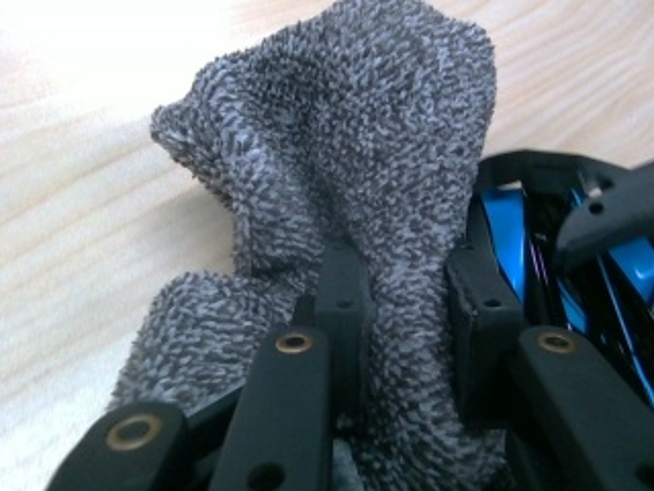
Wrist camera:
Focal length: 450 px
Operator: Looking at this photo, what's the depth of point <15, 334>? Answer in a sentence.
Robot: Point <15, 334> sits about 4.3 inches away.
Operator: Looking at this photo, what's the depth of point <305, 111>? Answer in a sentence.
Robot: Point <305, 111> sits about 3.4 inches away.
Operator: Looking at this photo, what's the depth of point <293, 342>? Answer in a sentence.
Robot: Point <293, 342> sits about 2.5 inches away.
